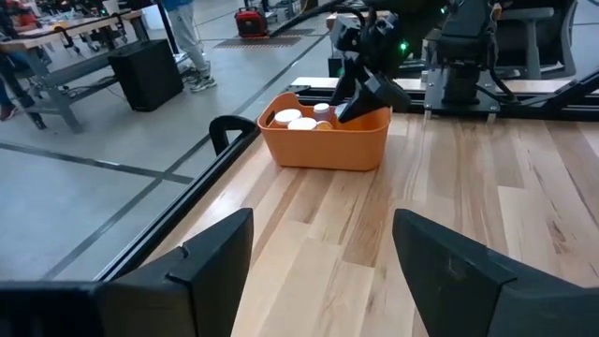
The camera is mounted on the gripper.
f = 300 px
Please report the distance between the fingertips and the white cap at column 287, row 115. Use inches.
15.9 inches
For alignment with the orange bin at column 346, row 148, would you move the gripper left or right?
right
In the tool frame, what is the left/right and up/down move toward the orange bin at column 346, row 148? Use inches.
right 2.1 inches; down 2.5 inches
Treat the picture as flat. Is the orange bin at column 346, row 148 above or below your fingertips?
above
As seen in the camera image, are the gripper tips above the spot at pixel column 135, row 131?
no
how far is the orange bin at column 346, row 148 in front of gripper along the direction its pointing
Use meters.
0.324 meters
